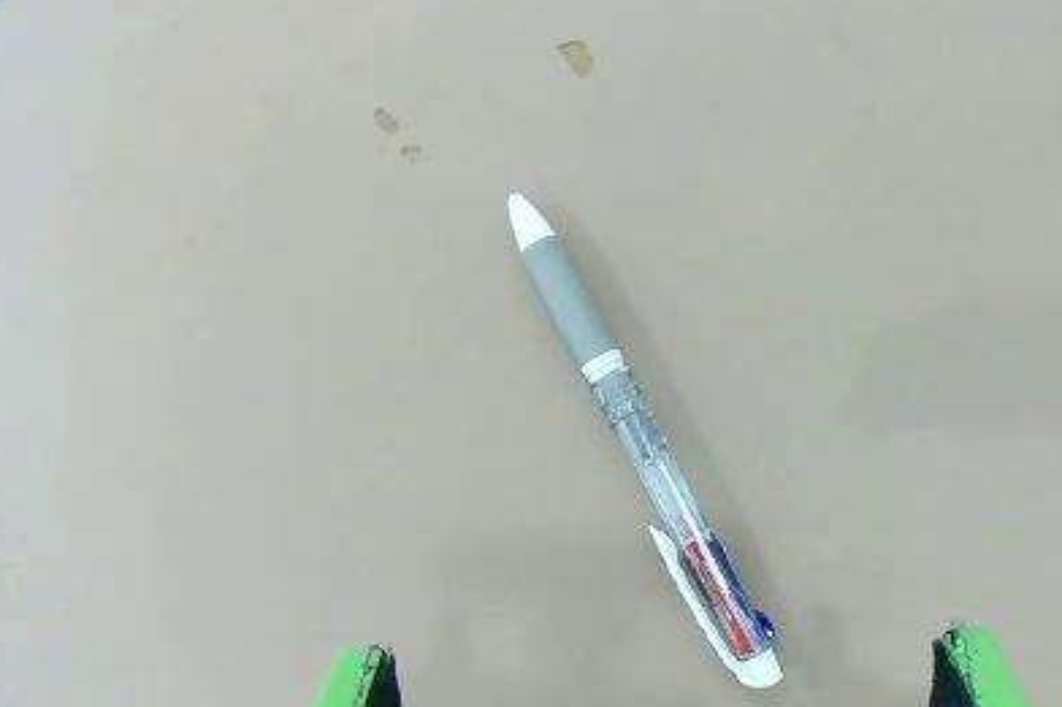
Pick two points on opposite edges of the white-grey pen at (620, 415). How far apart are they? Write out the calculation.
Real size ≈ 13.9 cm
Opposite edges: (506, 206), (768, 686)
Size in the image = √((768 - 506)² + (686 - 206)²) = 547 px
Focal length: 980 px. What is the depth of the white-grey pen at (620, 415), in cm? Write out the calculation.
Depth = focal length · real size / size in the image = 980 · 13.9 / 547 = 24.9 cm
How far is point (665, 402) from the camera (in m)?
0.250
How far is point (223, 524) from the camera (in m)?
0.263
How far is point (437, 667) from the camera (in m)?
0.250
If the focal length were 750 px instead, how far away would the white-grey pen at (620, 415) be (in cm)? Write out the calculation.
Depth = focal length · real size / size in the image = 750 · 13.9 / 547 = 19.1 cm
